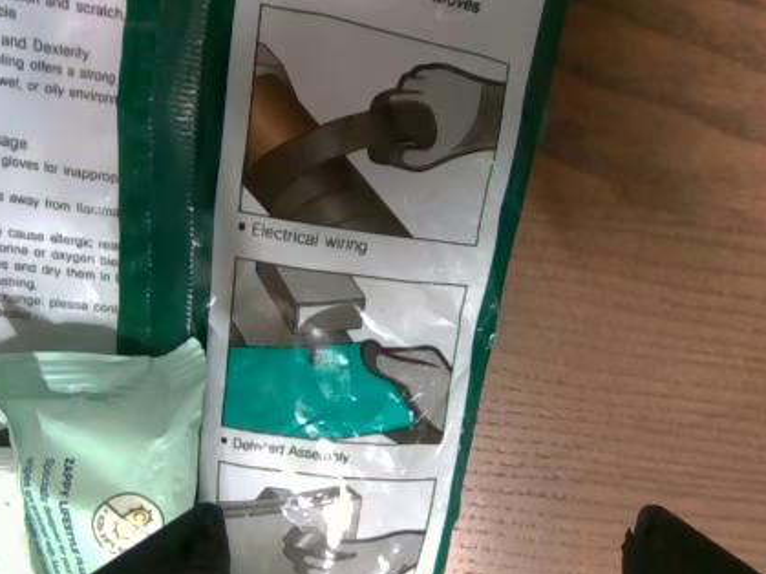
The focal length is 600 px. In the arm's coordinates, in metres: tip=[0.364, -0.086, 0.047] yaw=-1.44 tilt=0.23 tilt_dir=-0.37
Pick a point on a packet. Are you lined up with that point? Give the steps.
Packet: pixel (95, 410)
Going straight down, the gripper lands at: (398, 427)
Gap right in the picture: about -0.060 m
Gap up in the picture: about 0.011 m
Picture right, in the arm's axes = (cos(yaw), sin(yaw)) = (cos(-1.44), sin(-1.44)) = (0.130, -0.991)
Picture up, in the arm's axes = (-sin(yaw), cos(yaw)) = (0.991, 0.130)
Move = gap right * picture right + gap up * picture up = -0.060 * (0.130, -0.991) + 0.011 * (0.991, 0.130) = (0.003, 0.061) m
New position = tip + move = (0.364, -0.086) + (0.003, 0.061) = (0.367, -0.025) m
Distance to move = sqrt(0.003^2 + 0.061^2) = 0.061 m
Lined up (within 0.02 m)? 0.061 >= 0.02, so no
